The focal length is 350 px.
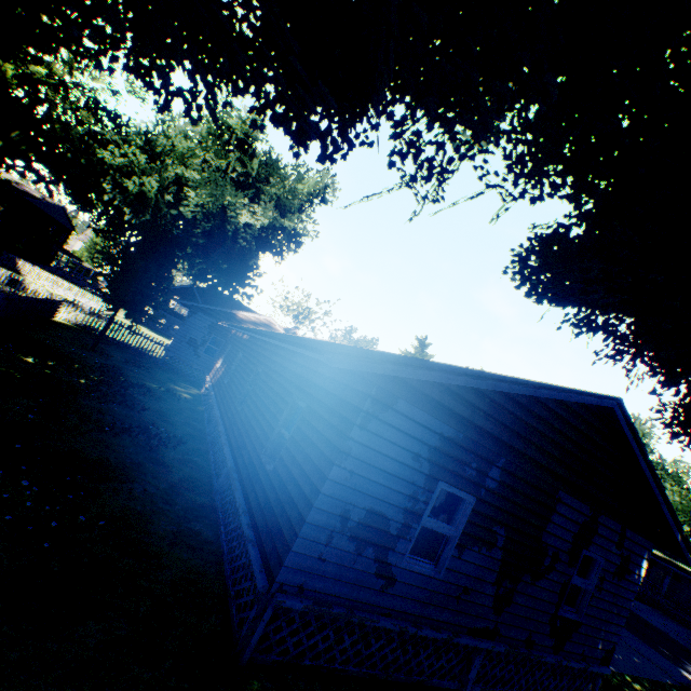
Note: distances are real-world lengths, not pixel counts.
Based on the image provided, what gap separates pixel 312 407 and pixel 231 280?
34.0m

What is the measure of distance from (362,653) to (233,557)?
2.87 m

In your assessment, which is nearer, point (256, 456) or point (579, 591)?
point (256, 456)

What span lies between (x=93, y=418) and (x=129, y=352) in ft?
46.0

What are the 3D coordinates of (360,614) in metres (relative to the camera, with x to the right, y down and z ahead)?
(0.24, 4.40, 5.65)

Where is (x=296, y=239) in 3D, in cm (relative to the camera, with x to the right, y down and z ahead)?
(-595, -1287, 4181)

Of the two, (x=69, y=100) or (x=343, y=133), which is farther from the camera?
(x=69, y=100)

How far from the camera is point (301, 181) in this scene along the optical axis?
43.1 m

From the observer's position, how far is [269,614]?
5.10m

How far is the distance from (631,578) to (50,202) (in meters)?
64.5

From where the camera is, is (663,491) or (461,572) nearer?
(461,572)

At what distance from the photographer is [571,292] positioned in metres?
14.1

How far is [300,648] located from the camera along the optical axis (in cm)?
545

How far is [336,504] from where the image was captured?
5.40 meters

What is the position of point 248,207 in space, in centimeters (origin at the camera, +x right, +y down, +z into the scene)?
(-1026, -1462, 3669)

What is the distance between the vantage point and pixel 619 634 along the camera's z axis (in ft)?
30.1

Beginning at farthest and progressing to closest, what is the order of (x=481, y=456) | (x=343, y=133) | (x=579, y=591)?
(x=579, y=591)
(x=343, y=133)
(x=481, y=456)

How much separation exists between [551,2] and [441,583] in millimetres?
9959

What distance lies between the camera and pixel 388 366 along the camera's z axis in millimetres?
4969

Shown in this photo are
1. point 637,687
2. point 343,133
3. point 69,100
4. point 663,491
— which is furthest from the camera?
point 69,100

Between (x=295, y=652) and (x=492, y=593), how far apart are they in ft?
13.5

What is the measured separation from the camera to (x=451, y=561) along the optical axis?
6.50m

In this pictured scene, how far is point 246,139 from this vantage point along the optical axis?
37812 mm
